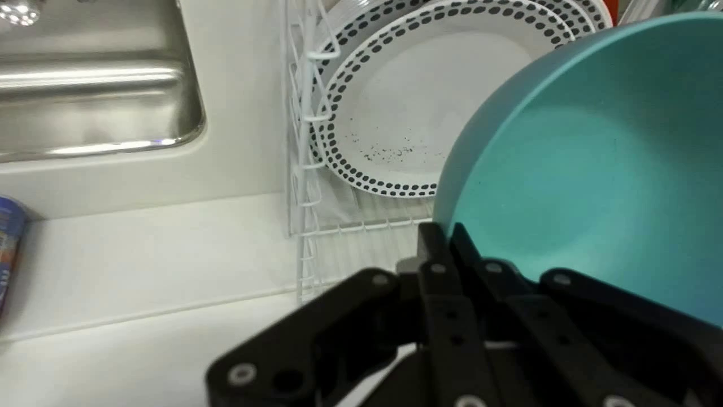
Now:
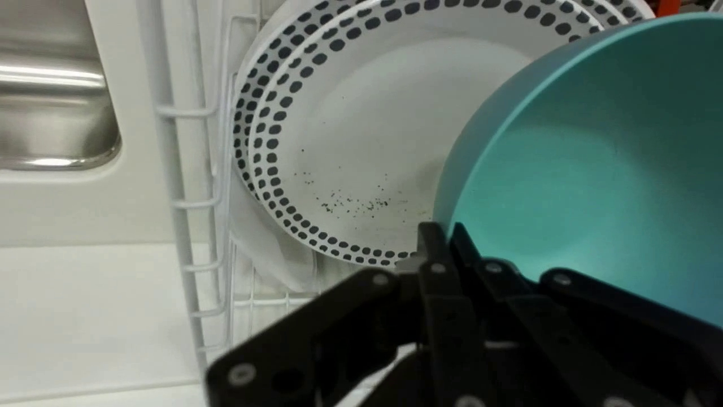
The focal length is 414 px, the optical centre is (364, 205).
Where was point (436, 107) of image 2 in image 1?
[446, 78]
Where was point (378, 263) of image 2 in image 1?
[407, 195]
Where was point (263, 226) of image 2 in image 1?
[320, 176]
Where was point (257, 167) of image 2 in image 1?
[321, 135]
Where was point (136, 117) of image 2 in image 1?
[217, 103]
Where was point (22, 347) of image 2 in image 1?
[158, 280]
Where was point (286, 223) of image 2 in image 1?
[339, 171]
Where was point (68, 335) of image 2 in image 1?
[187, 269]
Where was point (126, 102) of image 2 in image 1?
[210, 93]
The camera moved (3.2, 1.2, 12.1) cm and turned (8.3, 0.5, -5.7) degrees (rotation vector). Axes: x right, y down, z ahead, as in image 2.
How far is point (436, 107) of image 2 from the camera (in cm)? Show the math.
Same point in image 1: (446, 78)
Lens distortion: small
Corrected for the turn = (446, 78) rotated by (-8.3, -0.5, 5.7) degrees = (449, 150)
Shift in y = 150 - 107 = 43 px
Pixels from centre = 150 - 205 = -55 px
Depth = (focal length * move down - pixels from centre * move ahead) / shift = (414 * 1.2 - (-55) * 12.1) / 43 = (496.8 - (-665.5)) / 43 = 1162.3 / 43 = 27.0 cm
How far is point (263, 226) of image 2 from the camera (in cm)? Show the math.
Same point in image 1: (320, 176)
Lens distortion: small
Corrected for the turn = (320, 176) rotated by (-8.3, -0.5, 5.7) degrees = (316, 232)
Shift in x = 316 - 263 = 53 px
Pixels from centre = 316 - 364 = -48 px
Depth = (focal length * move right - pixels from centre * move ahead) / shift = (414 * 3.2 - (-48) * 12.1) / 53 = (1324.8 - (-580.8)) / 53 = 1905.6 / 53 = 36.0 cm
